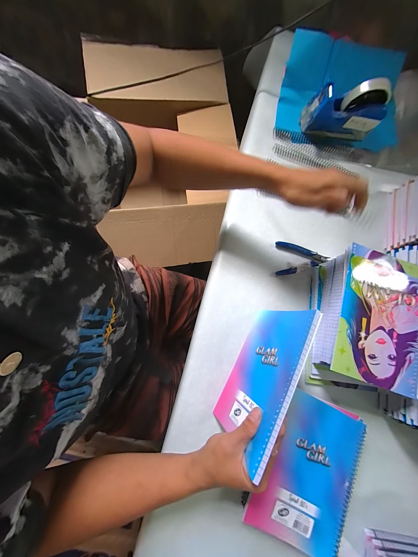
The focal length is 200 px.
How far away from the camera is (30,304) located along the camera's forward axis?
16.6cm

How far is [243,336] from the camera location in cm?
37.3

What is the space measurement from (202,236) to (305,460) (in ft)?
1.725

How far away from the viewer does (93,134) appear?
194mm

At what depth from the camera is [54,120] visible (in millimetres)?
157

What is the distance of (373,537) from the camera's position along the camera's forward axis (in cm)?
33.0

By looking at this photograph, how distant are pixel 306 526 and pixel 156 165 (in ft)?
1.900

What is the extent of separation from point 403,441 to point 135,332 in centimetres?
52.7

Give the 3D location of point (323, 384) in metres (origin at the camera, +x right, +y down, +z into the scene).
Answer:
(0.210, 0.194, 0.372)

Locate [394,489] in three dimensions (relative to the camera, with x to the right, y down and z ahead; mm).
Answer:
(331, 377, 363)

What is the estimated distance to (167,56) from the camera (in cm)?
60.6

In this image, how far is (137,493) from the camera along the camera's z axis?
0.246 metres

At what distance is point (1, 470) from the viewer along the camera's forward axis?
0.164m

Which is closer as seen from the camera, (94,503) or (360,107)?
(94,503)

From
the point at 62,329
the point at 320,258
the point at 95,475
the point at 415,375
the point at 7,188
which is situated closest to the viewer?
the point at 7,188

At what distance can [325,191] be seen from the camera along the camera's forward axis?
0.270 m

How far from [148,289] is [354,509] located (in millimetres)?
556

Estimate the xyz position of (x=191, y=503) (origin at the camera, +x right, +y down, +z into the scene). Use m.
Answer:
(-0.026, 0.346, 0.314)

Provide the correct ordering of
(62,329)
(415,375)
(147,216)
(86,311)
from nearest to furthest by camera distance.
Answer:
1. (62,329)
2. (86,311)
3. (415,375)
4. (147,216)

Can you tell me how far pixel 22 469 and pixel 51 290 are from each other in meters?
0.161

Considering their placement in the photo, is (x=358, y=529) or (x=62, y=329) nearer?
(x=62, y=329)

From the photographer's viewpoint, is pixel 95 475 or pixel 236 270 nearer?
pixel 95 475
